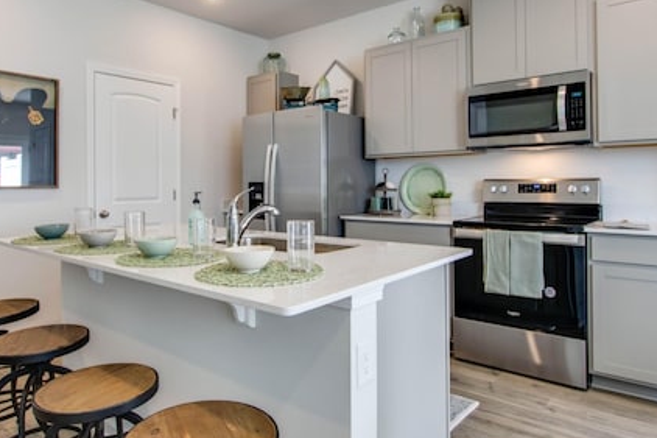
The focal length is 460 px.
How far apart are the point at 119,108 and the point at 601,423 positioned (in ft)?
12.5

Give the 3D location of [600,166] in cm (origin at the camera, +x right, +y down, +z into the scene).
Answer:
(178, -36, 308)

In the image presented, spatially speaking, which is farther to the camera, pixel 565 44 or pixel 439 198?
pixel 439 198

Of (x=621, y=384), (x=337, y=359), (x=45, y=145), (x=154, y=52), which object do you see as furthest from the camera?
(x=154, y=52)

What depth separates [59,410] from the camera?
1.32 meters

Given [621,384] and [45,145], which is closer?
[621,384]

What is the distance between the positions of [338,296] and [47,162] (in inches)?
119

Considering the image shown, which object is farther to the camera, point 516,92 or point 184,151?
point 184,151

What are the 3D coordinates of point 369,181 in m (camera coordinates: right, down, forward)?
(0.36, -0.34, 4.11)

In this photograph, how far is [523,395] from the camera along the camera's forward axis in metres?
2.70

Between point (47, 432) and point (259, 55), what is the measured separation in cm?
420

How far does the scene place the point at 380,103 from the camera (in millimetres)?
3782

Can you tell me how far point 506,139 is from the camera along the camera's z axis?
313 centimetres

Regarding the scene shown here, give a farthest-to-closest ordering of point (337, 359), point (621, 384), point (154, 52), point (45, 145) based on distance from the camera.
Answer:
point (154, 52), point (45, 145), point (621, 384), point (337, 359)

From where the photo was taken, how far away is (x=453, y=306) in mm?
3176

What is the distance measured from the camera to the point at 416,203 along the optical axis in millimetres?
3950

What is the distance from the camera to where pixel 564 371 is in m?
2.79

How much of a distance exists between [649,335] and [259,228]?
2750mm

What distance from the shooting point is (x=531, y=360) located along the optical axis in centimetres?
289

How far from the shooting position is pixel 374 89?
3.81 metres

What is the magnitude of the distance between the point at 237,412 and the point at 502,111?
8.68 feet

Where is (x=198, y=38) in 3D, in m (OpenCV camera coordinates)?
(-1.24, -1.73, 4.22)

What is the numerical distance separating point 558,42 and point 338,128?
164cm
